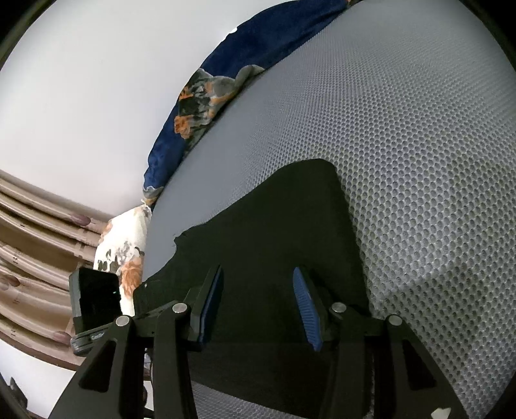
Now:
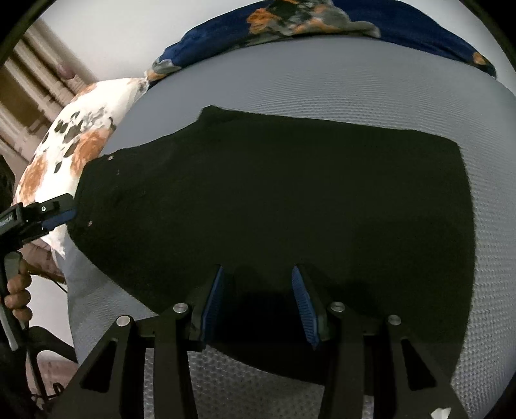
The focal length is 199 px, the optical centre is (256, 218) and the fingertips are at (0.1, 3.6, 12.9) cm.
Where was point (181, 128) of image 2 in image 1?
[171, 258]
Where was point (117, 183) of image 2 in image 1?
[155, 301]
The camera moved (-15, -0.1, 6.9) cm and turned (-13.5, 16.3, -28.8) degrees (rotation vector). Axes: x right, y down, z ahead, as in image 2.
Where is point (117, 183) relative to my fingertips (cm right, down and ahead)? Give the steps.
Match in image 1: (155, 301)
Lens distortion: too large to triangulate
Depth by eye: about 22.3 cm
Right of the camera: about -19.2 cm
Down from the camera: about -4.8 cm
From the fingertips = (right, down, depth) - fingertips = (-19.2, -4.8, 22.3) - (0.1, 3.6, 12.9) = (-19.3, -8.4, 9.4) cm
Between the fingers? no
